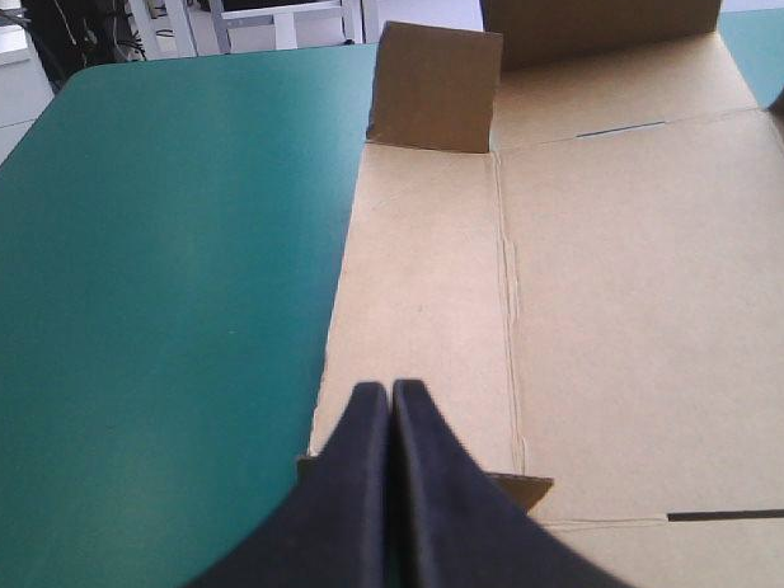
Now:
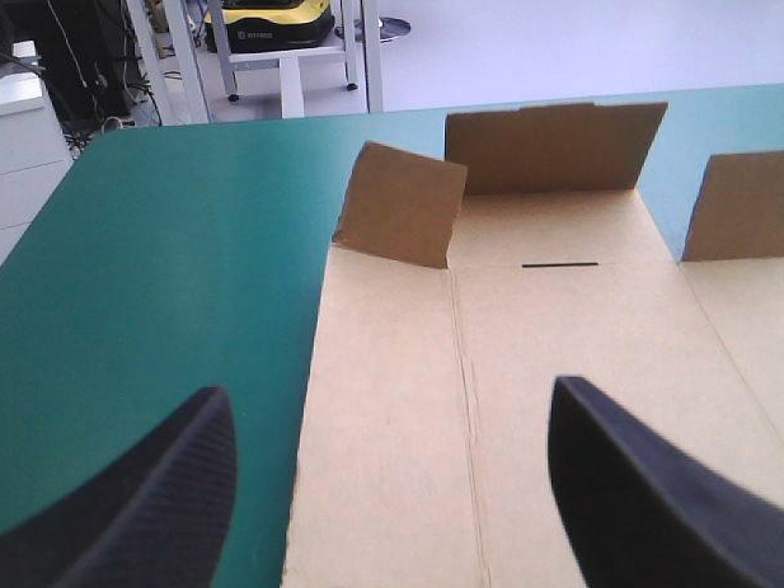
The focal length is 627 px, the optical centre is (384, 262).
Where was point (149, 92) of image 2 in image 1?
[140, 49]
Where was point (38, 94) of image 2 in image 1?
[23, 46]
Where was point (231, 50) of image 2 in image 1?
[224, 7]
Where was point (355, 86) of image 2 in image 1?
[352, 42]
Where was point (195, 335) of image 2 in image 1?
[193, 265]
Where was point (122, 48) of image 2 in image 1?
[111, 3]
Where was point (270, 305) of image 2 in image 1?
[273, 233]
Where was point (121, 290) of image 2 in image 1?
[113, 221]
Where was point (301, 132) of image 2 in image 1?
[300, 64]
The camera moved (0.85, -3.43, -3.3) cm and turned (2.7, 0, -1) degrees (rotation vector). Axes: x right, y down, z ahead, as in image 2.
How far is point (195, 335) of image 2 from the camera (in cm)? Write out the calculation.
Match in image 1: (193, 265)
Lens distortion: small
Corrected for the turn = (193, 265) rotated by (-2.7, 0, 1) degrees = (192, 291)
Shift in y = 291 - 335 = -44 px
Pixels from centre = 291 - 262 = 29 px
Depth = (focal length * move down - pixels from centre * move ahead) / shift = (627 * (-3.43) - 29 * (-3.3)) / (-44) = (-2150.61 - (-95.7)) / (-44) = -2054.91 / (-44) = 46.7 cm
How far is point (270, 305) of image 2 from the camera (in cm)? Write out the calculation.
Match in image 1: (273, 233)
Lens distortion: small
Corrected for the turn = (273, 233) rotated by (-2.7, 0, 1) degrees = (273, 261)
Shift in y = 261 - 305 = -44 px
Pixels from centre = 261 - 262 = -1 px
Depth = (focal length * move down - pixels from centre * move ahead) / shift = (627 * (-3.43) - (-1) * (-3.3)) / (-44) = (-2150.61 - 3.3) / (-44) = -2153.91 / (-44) = 49.0 cm
